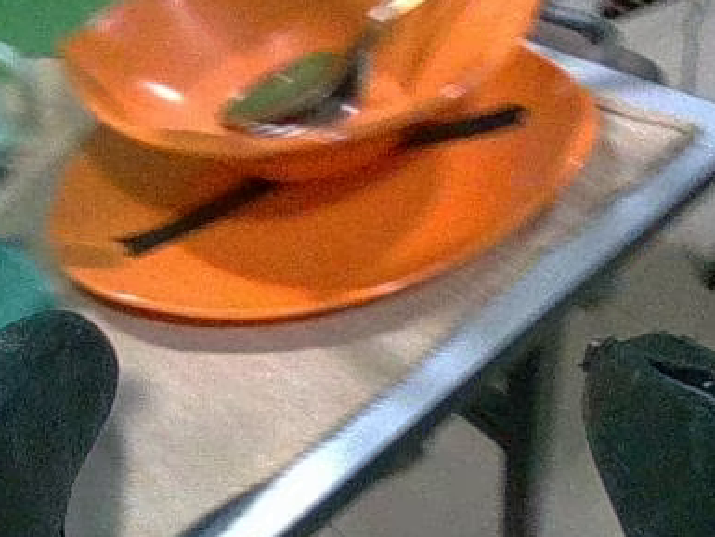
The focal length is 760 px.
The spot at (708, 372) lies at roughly 8.7 centimetres from the camera.
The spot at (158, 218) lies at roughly 29.6 centimetres from the camera.
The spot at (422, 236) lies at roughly 27.4 centimetres from the camera.
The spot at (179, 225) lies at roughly 29.2 centimetres from the camera.
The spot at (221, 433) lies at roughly 23.5 centimetres from the camera.
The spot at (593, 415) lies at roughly 10.2 centimetres from the camera.
